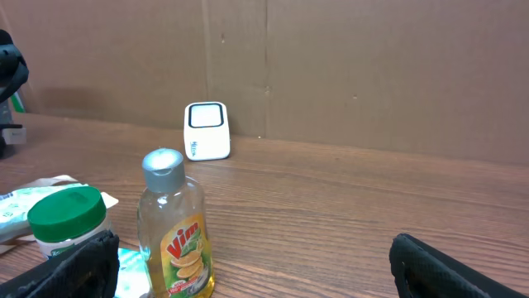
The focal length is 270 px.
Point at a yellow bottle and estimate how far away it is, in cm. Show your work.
Position in the image: (175, 247)
Endpoints: (138, 229), (204, 220)
Span in pixels = √((204 − 138)² + (229 − 220)²) = 67 px
Physical span ≈ 5.6 cm
Depth = focal length × physical span ÷ span in pixels = 270 × 5.6 ÷ 67 = 22.6 cm
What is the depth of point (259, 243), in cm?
34.8
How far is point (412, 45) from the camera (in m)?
0.496
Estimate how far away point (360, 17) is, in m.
0.500
